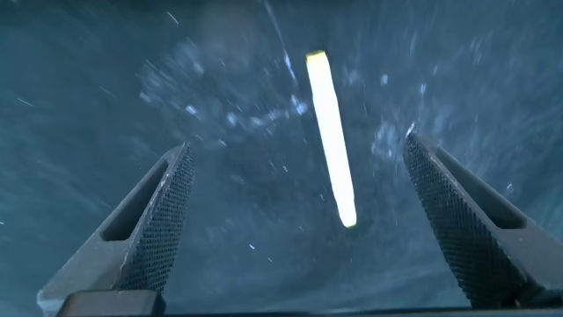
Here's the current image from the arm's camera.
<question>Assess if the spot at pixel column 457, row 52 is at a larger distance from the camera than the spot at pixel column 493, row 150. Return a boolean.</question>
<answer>False</answer>
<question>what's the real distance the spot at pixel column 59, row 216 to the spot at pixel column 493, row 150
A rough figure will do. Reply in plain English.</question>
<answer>Close to 15 in.</answer>
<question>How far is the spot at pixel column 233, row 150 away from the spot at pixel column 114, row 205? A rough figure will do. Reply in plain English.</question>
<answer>I get 4 in.</answer>
